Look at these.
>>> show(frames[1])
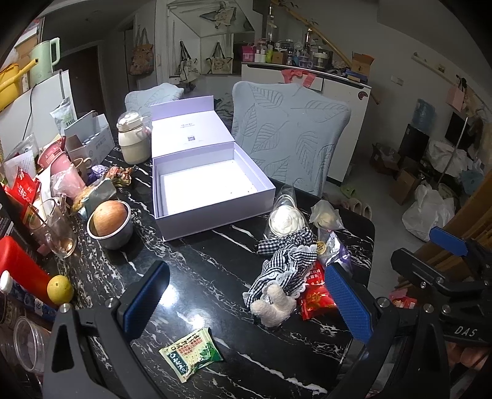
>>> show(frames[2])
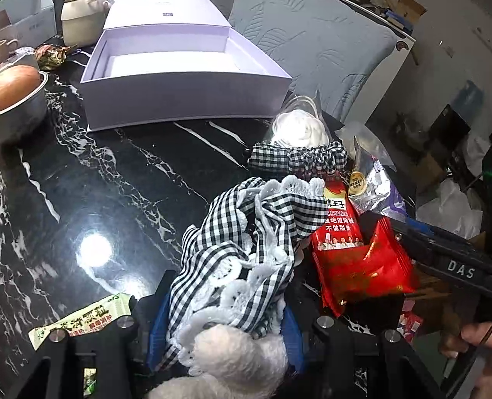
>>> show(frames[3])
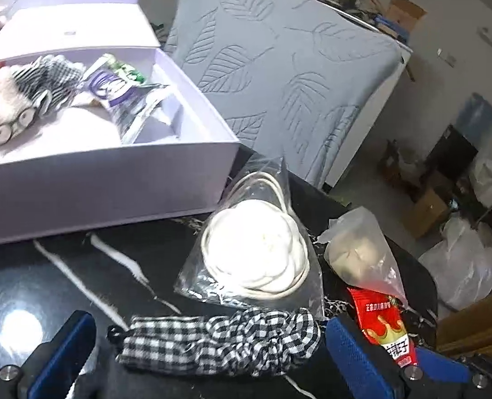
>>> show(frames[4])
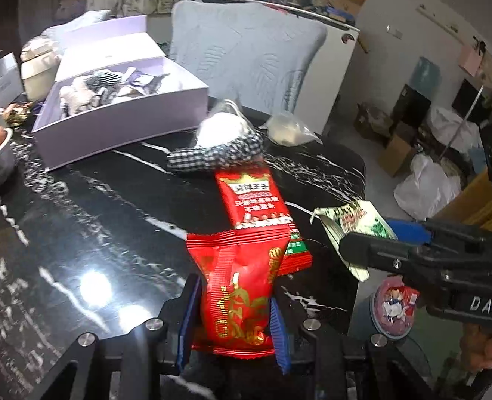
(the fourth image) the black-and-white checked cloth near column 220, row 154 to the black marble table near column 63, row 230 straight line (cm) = 16.7
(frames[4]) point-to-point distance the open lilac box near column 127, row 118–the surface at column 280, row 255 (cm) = 23.3
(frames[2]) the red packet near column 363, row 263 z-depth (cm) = 14.6
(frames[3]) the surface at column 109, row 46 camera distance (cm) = 25.9
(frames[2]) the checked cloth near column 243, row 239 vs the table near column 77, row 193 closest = checked cloth
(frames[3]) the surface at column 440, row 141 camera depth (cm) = 203.1
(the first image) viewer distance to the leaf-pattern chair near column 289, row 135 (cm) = 62.5
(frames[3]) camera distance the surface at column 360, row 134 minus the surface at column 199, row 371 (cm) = 132.4
